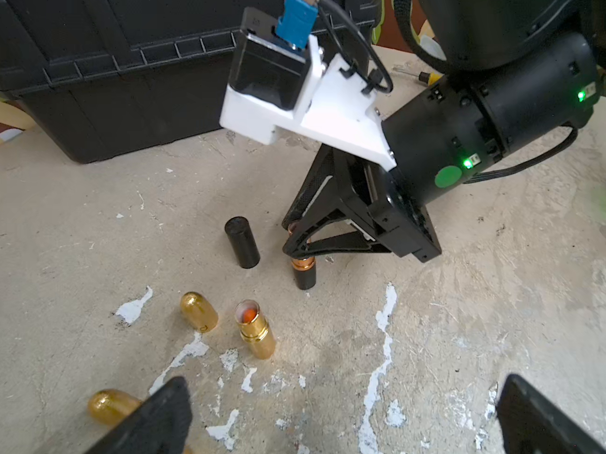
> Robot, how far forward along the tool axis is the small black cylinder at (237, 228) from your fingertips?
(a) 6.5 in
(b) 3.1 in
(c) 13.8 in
a
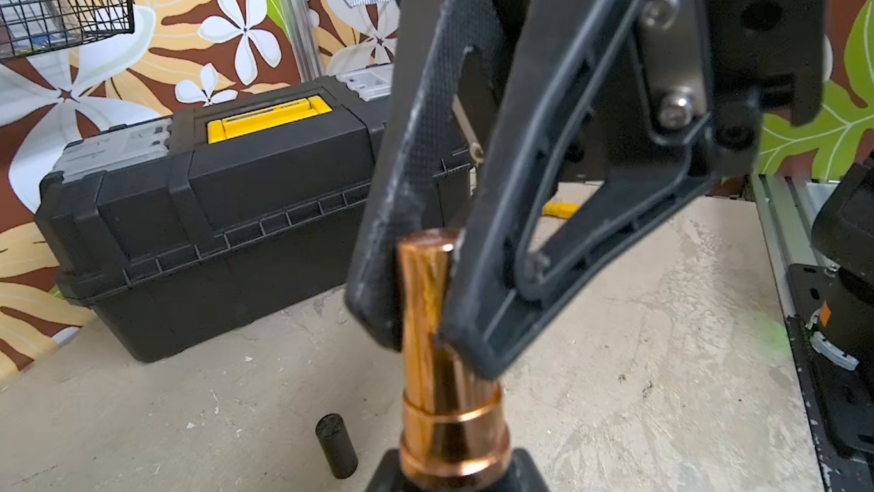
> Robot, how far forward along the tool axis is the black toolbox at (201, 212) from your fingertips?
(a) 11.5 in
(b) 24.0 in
a
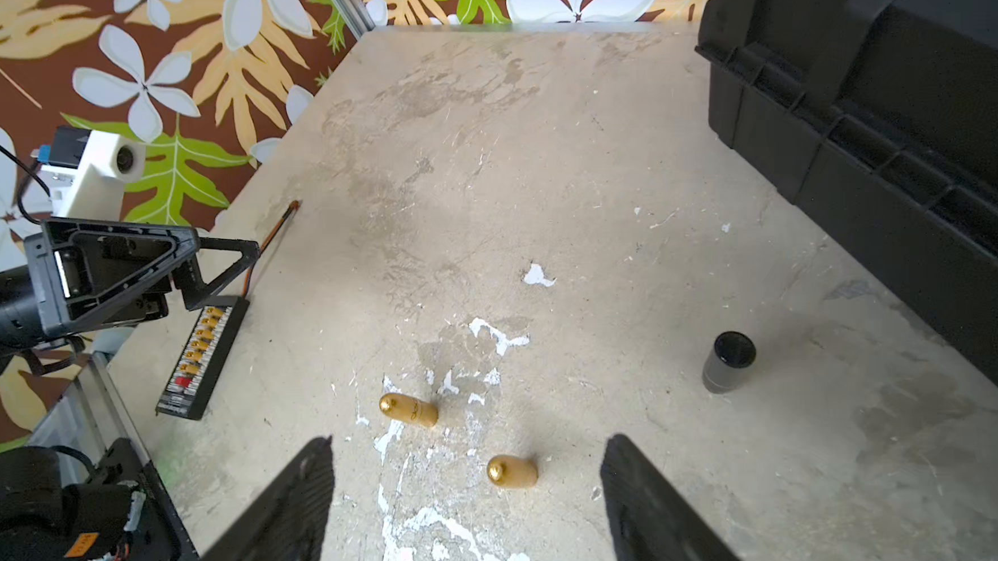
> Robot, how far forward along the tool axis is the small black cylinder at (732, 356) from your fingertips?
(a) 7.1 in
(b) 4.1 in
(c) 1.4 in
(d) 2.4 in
b
